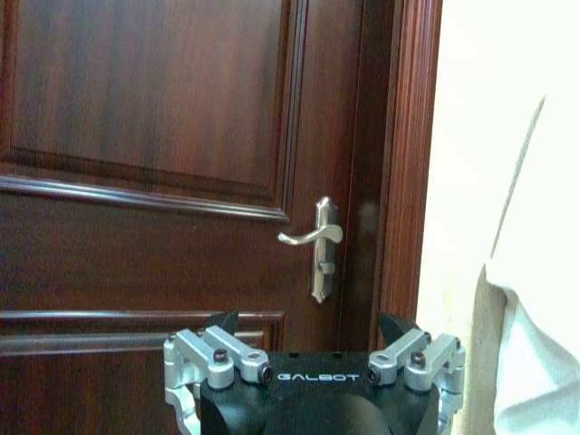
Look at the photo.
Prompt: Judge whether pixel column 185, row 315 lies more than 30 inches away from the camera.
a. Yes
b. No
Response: b.

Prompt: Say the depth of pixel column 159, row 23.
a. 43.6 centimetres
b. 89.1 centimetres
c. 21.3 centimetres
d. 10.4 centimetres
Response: a.

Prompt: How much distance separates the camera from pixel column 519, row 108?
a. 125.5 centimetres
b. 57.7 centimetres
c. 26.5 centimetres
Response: b.

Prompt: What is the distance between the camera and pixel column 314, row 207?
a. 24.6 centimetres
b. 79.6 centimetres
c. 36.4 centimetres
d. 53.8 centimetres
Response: d.

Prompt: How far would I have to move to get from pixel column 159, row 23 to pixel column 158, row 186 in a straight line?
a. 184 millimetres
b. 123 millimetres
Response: a.

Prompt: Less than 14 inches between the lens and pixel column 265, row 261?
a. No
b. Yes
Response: a.

